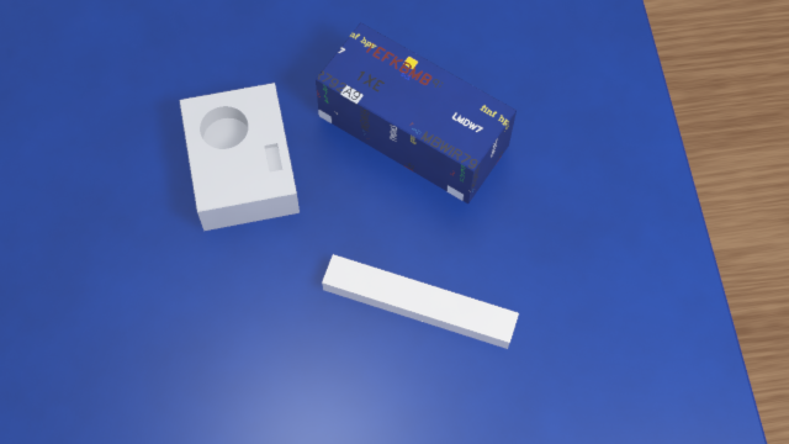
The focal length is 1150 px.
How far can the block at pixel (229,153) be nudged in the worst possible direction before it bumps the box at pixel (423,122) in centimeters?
2.6
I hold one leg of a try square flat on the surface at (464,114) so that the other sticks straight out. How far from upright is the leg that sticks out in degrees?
0
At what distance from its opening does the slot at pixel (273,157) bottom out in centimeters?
0.5
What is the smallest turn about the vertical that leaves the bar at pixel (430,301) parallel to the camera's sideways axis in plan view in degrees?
18
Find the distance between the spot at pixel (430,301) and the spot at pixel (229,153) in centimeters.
16.0
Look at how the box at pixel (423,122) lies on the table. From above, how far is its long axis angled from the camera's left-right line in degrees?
33
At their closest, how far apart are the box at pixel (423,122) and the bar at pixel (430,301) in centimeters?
6.7
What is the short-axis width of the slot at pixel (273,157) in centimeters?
0.9
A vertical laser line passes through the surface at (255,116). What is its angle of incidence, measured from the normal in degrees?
0
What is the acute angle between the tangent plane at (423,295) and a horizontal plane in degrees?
0
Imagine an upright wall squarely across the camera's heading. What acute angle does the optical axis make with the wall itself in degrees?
24
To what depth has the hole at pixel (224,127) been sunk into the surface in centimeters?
1.6
